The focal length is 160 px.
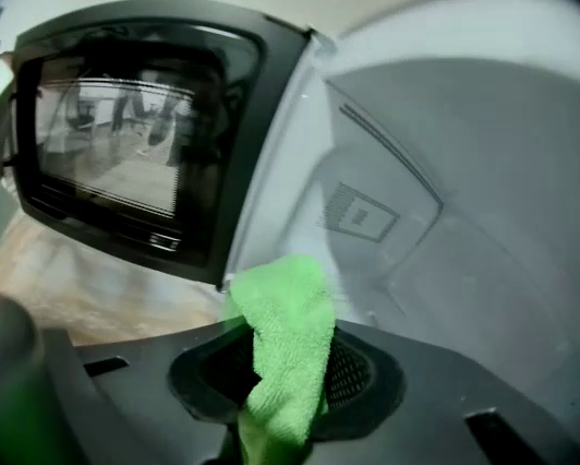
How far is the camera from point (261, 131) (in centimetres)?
11.0

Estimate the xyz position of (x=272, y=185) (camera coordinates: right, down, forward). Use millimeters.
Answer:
(-15, -39, 132)

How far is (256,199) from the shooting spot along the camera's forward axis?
13.7cm

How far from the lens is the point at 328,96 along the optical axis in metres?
0.10

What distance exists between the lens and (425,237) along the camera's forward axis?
0.746 feet

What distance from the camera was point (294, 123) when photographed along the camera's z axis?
10.8cm

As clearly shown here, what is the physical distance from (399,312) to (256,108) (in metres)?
0.34

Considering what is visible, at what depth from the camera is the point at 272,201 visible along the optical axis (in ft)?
0.46

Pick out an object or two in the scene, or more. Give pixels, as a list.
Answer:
- cloth [285, 360]
- grey cavity wall [461, 236]

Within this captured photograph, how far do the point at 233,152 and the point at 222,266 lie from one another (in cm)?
11.6

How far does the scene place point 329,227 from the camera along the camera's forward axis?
187 millimetres

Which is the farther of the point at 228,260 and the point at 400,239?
the point at 400,239

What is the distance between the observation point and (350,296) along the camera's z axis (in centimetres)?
21.2

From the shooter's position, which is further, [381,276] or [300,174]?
[381,276]

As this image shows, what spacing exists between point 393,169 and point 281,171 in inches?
4.53

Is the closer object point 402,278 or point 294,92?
point 294,92

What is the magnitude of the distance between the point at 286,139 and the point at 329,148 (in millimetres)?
34

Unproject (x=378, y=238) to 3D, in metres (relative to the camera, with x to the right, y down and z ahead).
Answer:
(0.134, 0.009, 0.232)
